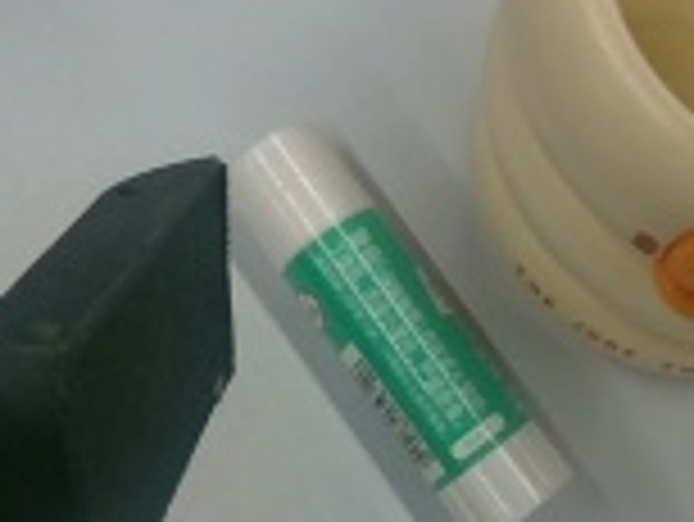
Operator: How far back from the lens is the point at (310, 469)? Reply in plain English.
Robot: From the viewpoint of this photo, the point at (310, 469) is 22.4cm away.
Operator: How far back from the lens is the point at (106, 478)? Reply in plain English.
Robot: From the viewpoint of this photo, the point at (106, 478) is 7.6cm away.
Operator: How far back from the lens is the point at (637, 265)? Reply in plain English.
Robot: From the viewpoint of this photo, the point at (637, 265) is 16.0cm away.
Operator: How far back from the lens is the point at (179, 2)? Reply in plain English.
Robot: From the viewpoint of this photo, the point at (179, 2) is 25.6cm away.
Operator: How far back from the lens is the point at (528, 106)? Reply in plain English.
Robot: From the viewpoint of this photo, the point at (528, 106) is 16.0cm away.
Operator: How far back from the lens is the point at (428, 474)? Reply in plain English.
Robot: From the viewpoint of this photo, the point at (428, 474) is 20.4cm away.
